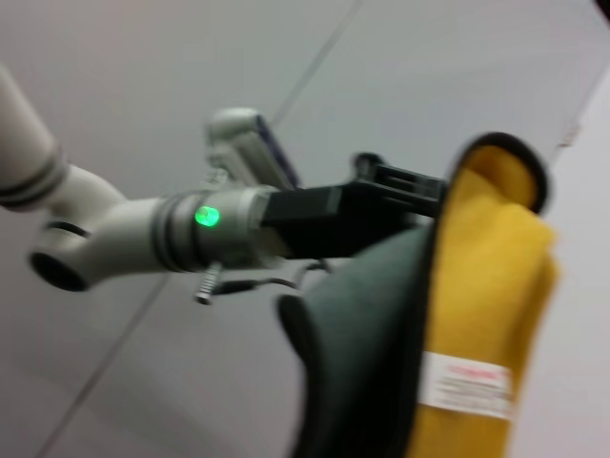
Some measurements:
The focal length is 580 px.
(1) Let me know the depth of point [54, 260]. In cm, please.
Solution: Somewhere near 40.4 centimetres.
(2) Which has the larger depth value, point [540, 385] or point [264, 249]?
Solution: Point [540, 385], I'd say.
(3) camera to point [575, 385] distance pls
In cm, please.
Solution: 64.2 centimetres from the camera.
